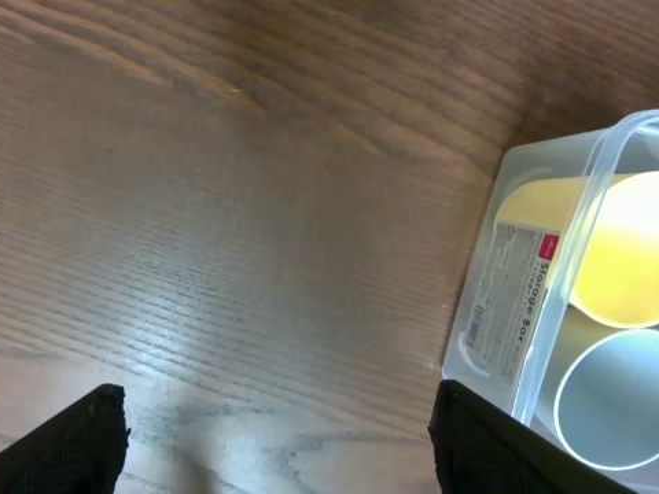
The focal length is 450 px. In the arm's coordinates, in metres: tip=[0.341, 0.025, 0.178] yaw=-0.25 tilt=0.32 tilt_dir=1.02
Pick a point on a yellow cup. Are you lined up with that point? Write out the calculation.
Yellow cup: at (640, 281)
Going straight down, the gripper lands at: (239, 254)
Gap right in the picture ≈ 0.198 m
Gap up in the picture ≈ -0.001 m
Picture right, in the arm's axes = (cos(yaw), sin(yaw)) = (cos(-0.25), sin(-0.25)) = (0.969, -0.247)
Picture up, in the arm's axes = (-sin(yaw), cos(yaw)) = (0.247, 0.969)
Move = gap right · picture right + gap up · picture up = 0.198 · (0.969, -0.247) + (-0.001) · (0.247, 0.969) = (0.192, -0.050) m
Goal = tip + move = (0.341, 0.025) + (0.192, -0.050) = (0.533, -0.025) m
Distance to move = √(0.192² + (-0.050)²) = 0.198 m
Lined up (within 0.02 m)? 0.198 ≥ 0.02, so no
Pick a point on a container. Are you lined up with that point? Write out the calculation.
Container: at (523, 268)
Going straight down, the gripper lands at: (239, 254)
Gap right in the picture ≈ 0.145 m
Gap up in the picture ≈ 0.003 m
Picture right, in the arm's axes = (cos(yaw), sin(yaw)) = (cos(-0.25), sin(-0.25)) = (0.969, -0.247)
Picture up, in the arm's axes = (-sin(yaw), cos(yaw)) = (0.247, 0.969)
Move = gap right · picture right + gap up · picture up = 0.145 · (0.969, -0.247) + 0.003 · (0.247, 0.969) = (0.141, -0.033) m
Goal = tip + move = (0.341, 0.025) + (0.141, -0.033) = (0.482, -0.008) m
Distance to move = √(0.141² + (-0.033)²) = 0.145 m
Lined up (within 0.02 m)? 0.145 ≥ 0.02, so no
